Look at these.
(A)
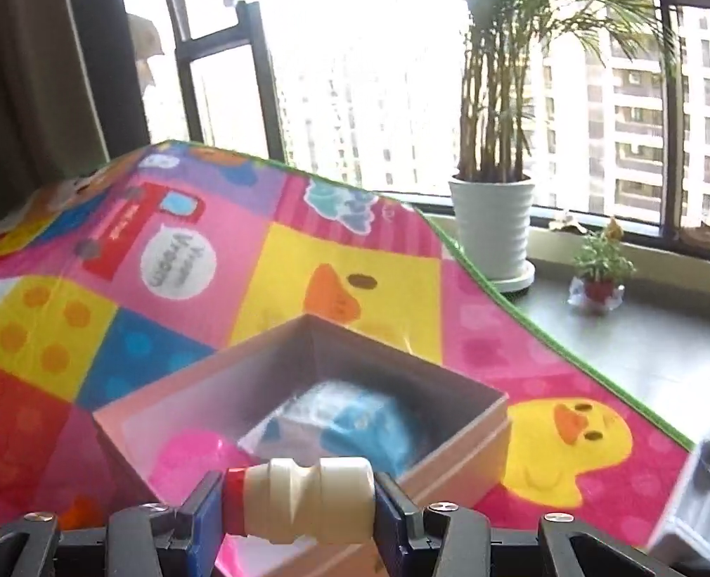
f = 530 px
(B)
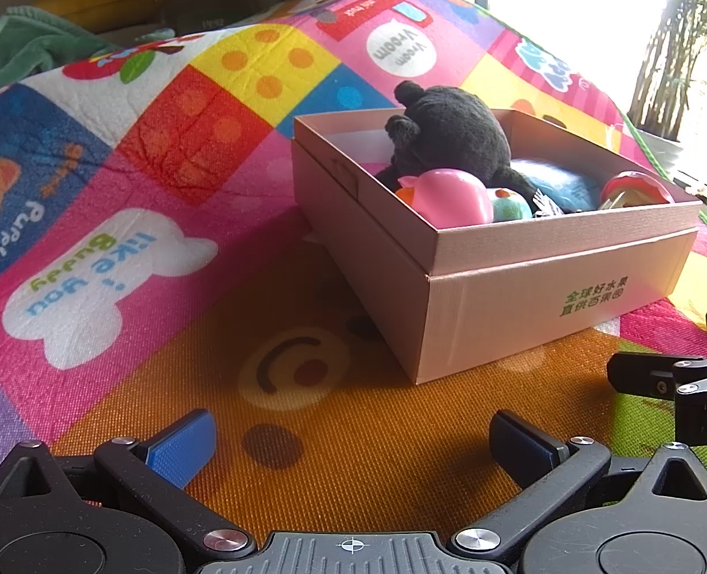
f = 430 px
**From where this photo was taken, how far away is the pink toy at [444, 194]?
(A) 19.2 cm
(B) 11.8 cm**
A

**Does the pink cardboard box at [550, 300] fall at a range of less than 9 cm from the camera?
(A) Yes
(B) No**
B

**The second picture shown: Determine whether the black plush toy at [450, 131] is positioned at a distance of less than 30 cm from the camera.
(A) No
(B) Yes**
B

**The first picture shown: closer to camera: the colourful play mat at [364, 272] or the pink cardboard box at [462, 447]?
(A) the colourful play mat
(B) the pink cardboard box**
B

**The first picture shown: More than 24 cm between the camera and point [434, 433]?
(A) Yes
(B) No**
A

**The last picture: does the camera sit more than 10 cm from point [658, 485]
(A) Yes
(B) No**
B

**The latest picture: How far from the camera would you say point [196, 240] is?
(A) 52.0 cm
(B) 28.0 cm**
B

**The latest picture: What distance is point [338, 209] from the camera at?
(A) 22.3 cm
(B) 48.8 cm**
A

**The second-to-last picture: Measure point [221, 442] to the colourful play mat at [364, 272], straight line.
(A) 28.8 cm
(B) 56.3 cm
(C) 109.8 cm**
A

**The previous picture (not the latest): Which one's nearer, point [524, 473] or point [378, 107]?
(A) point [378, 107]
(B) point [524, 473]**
B

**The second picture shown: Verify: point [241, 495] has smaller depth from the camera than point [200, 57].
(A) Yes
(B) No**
A

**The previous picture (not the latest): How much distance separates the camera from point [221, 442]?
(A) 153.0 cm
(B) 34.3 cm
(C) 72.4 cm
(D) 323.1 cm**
B

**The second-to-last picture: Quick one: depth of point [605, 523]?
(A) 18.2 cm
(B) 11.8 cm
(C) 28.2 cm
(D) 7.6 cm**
C

